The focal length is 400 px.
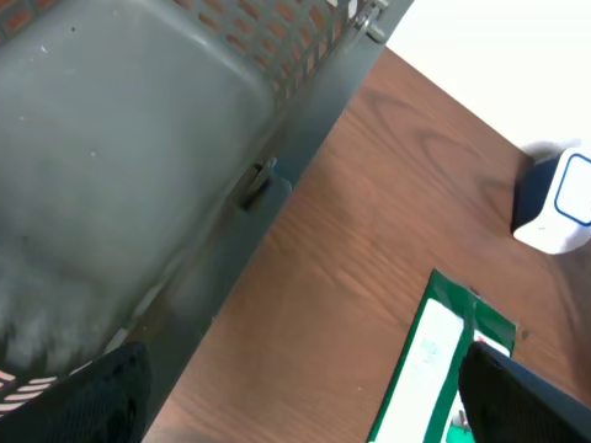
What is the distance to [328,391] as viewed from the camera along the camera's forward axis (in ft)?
1.336

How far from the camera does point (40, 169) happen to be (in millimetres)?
353

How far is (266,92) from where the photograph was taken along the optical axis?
17.71 inches

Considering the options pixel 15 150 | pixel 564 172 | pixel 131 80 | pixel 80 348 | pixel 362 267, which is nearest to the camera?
pixel 80 348

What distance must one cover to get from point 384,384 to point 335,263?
14.0 cm

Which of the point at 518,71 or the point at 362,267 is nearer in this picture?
the point at 362,267

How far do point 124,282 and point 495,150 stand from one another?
531mm

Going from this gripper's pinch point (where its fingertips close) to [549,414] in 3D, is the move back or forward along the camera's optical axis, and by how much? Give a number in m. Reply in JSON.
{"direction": "back", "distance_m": 0.032}

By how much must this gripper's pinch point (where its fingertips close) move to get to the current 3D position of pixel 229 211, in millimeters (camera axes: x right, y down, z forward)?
(-22, -37, 38)

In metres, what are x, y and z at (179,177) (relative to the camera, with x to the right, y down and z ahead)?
(-0.114, -0.043, 0.395)

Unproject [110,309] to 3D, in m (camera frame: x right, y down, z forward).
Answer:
(-0.158, 0.075, 0.342)

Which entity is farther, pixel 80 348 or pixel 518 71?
pixel 518 71

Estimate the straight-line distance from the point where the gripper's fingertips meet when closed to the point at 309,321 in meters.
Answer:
0.335

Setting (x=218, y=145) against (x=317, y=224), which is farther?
(x=317, y=224)

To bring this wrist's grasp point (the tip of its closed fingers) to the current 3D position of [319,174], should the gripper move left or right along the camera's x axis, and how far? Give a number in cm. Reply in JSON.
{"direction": "right", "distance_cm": 2.8}

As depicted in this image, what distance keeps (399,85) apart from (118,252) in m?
0.428

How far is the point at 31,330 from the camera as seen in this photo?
12.50 inches

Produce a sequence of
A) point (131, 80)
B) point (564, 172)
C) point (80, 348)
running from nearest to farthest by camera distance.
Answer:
point (80, 348) < point (131, 80) < point (564, 172)

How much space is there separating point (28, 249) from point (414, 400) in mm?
398

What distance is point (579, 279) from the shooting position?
0.572 m

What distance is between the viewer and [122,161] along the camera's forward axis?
14.98 inches

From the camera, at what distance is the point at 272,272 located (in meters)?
0.423

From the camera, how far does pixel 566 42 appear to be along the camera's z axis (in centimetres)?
46.1

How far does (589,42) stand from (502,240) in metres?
0.256

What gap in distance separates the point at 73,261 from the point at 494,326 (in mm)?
473

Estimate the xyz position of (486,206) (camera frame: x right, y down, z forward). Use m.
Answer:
(0.267, -0.021, 0.552)

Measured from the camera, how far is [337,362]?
419mm
